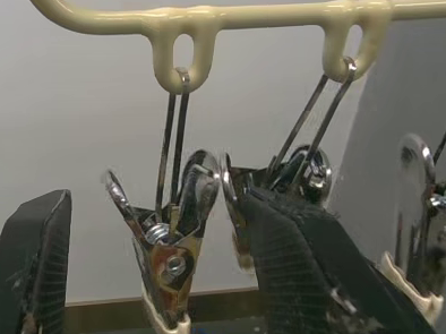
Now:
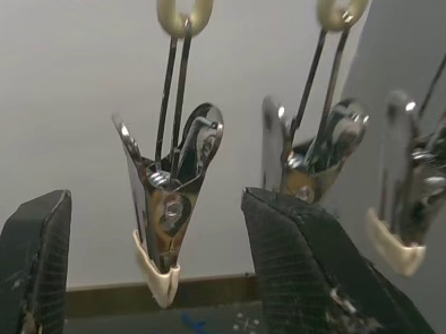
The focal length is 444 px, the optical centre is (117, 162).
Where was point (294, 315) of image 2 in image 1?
on the gripper
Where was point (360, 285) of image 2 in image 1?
on the gripper
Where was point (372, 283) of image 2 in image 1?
on the gripper
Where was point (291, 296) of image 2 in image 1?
on the gripper
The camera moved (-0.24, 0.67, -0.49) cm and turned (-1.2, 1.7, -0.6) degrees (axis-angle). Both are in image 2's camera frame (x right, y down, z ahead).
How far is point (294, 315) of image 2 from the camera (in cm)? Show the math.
In image 1: it moves with the camera, so can't triangulate
Depth by eye: about 7.5 cm
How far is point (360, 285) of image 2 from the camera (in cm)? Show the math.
In image 1: it moves with the camera, so can't triangulate
Depth by eye: about 6.5 cm
